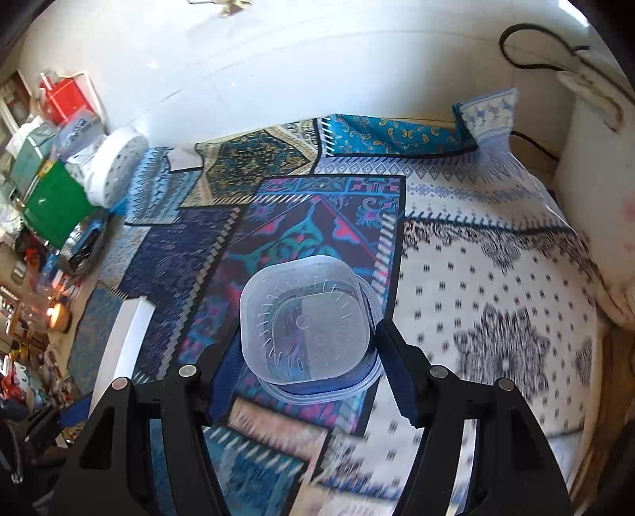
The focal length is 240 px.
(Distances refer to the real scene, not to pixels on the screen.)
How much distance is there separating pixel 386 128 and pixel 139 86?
1.497 feet

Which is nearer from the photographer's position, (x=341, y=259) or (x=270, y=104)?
(x=341, y=259)

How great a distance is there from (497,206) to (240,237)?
0.997 feet

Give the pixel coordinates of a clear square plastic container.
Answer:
(308,318)

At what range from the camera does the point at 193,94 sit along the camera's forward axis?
0.303 m

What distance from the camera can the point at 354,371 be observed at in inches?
3.99

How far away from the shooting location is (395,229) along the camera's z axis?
23.1 centimetres

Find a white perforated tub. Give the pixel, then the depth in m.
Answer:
(115, 171), 0.345 m

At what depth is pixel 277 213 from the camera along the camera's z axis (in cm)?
28.9

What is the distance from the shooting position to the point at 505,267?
0.572 feet

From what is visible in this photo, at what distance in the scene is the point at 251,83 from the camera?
274 mm

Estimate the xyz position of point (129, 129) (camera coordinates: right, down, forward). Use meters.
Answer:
(-0.386, -0.285, 0.353)

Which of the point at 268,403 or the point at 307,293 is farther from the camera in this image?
the point at 268,403

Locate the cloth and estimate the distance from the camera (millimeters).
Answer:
[476,278], 180 millimeters

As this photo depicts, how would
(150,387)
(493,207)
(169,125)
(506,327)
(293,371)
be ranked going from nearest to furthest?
(150,387), (293,371), (506,327), (493,207), (169,125)

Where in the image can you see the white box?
(129, 345)

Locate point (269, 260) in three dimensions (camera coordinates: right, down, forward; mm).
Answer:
(-44, -2, 253)

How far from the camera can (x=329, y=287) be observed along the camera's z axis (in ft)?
0.380

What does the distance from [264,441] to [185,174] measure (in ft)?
1.542

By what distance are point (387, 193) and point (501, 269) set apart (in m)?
0.149

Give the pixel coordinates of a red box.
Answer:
(66, 99)

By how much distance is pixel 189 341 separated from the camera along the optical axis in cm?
22.7
